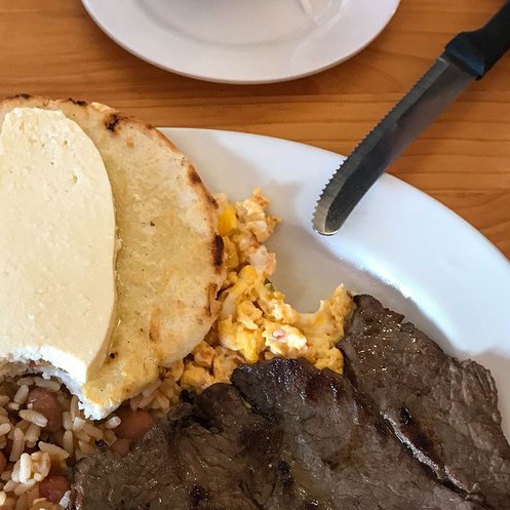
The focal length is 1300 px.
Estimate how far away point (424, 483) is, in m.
0.444
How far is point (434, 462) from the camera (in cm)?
44.4
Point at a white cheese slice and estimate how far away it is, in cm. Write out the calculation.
Pixel: (45, 251)
Edge pixels: (41, 366), (49, 110)
Span in pixels = sqrt((49 - 41)**2 + (366 - 110)**2) = 256 px
Real span ~ 9.4 cm
Distance = focal length * real span / span in pixels = 1300 * 9.4 / 256 = 47.7 cm
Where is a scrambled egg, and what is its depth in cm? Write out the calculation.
Pixel: (260, 307)
Edge pixels: (253, 192), (266, 358)
Span in pixels = sqrt((266 - 253)**2 + (358 - 192)**2) = 167 px
Real span ~ 6.2 cm
Distance = focal length * real span / span in pixels = 1300 * 6.2 / 167 = 48.3 cm
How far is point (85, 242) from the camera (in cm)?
48.0
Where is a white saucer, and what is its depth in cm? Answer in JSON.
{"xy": [266, 8], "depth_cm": 56.4}
